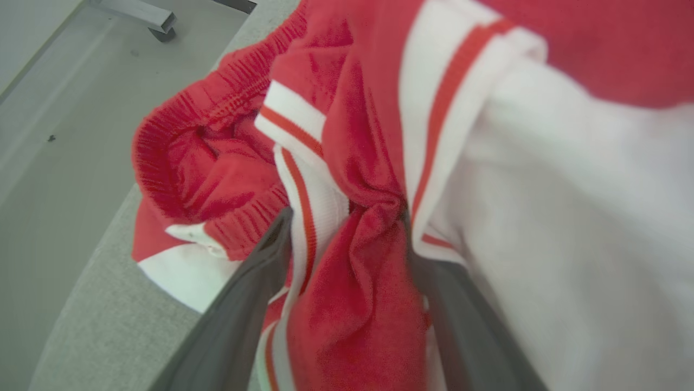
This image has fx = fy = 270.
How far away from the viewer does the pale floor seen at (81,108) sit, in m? 0.607 m.
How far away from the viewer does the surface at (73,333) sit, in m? 0.122 m.
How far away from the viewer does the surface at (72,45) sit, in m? 0.620 m.
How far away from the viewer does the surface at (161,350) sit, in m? 0.117 m.
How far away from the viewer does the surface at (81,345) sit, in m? 0.119 m.
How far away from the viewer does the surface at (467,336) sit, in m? 0.064 m.
